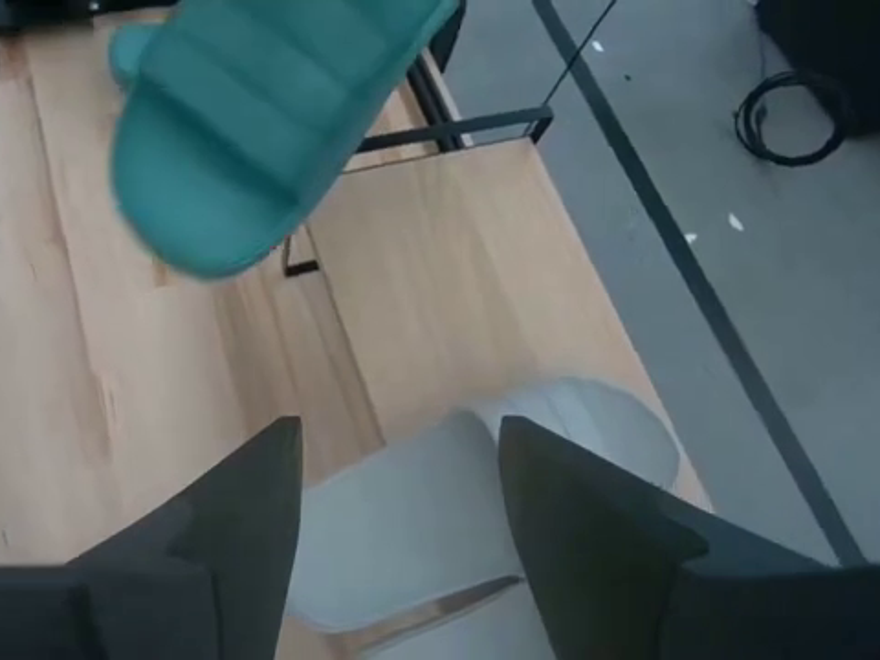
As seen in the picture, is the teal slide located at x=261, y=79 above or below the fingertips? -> The teal slide located at x=261, y=79 appears above the fingertips in the picture.
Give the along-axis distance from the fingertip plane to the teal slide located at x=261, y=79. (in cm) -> Approximately 16.1 centimetres.
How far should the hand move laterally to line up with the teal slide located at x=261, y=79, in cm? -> For the teal slide located at x=261, y=79: 4.8 centimetres left.
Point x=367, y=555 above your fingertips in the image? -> No.
